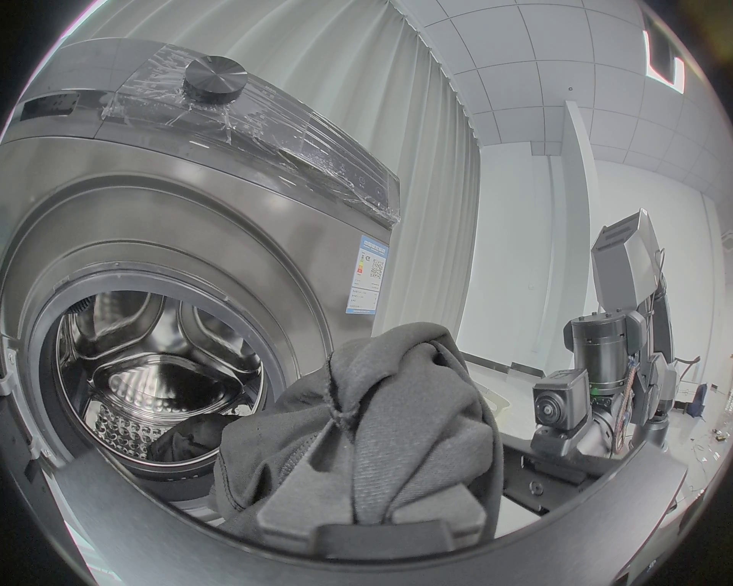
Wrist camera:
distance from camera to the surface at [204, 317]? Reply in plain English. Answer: In this image, the depth of the surface at [204, 317] is roughly 35.8 centimetres.
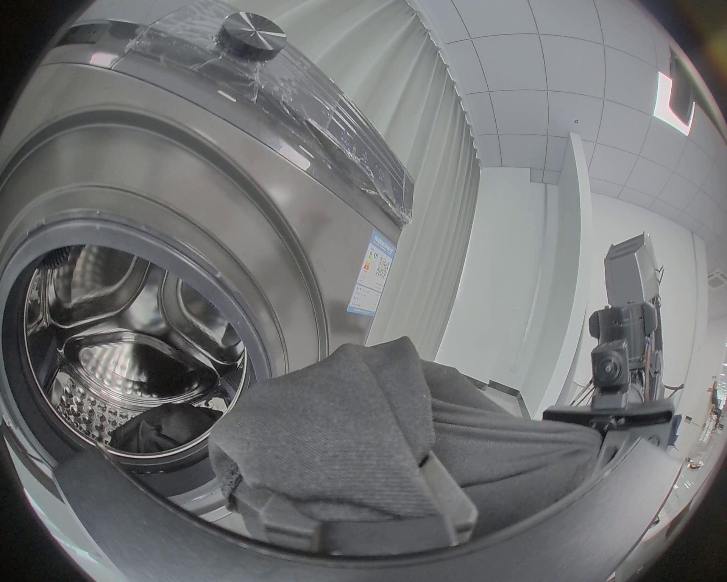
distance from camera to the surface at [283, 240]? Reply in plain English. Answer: In this image, the depth of the surface at [283, 240] is roughly 16.4 centimetres.
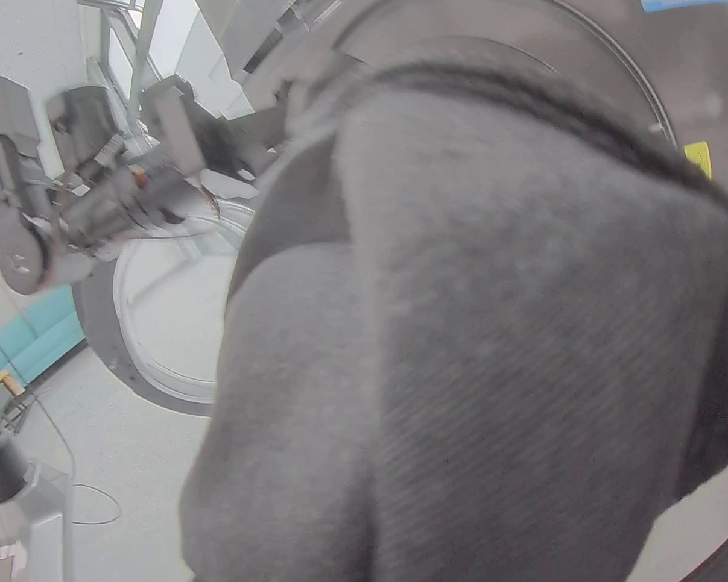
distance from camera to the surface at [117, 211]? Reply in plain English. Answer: In this image, the depth of the surface at [117, 211] is roughly 16.2 centimetres.
